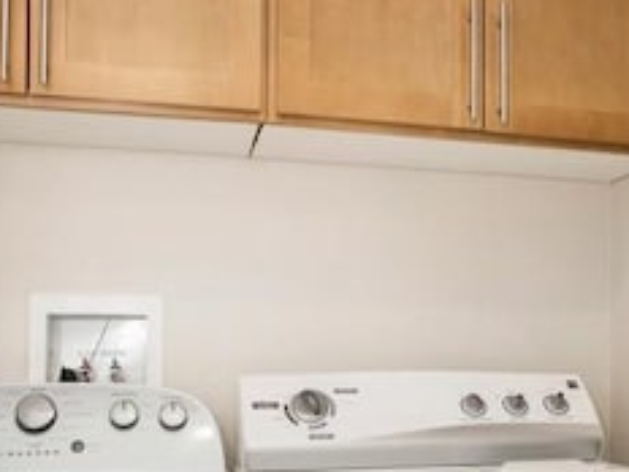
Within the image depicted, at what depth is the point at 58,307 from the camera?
1970 millimetres

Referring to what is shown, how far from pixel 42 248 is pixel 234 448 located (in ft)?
1.81

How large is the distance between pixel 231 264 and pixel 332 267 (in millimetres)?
213

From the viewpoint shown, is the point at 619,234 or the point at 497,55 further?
the point at 619,234

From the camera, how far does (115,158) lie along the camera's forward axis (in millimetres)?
2030

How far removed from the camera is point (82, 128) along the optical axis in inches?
72.9

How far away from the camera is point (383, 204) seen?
6.95ft

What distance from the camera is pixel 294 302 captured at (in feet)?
6.76

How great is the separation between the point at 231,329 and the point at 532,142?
74cm

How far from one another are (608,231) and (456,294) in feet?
1.37

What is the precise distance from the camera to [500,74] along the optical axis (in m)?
1.79

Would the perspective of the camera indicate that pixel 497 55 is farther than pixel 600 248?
No

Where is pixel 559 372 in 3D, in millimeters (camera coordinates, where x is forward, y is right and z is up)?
(2134, 574, -320)

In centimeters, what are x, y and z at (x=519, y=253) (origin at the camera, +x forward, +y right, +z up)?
(216, 48, -4)

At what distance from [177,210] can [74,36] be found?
0.47 meters

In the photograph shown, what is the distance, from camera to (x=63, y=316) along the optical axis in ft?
6.47

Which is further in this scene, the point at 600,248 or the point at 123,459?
the point at 600,248

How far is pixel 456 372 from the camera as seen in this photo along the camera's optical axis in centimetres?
195

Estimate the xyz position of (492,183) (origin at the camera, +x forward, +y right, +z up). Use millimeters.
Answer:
(2164, 414, 123)

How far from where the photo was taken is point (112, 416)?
5.89ft

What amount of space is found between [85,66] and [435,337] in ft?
3.03
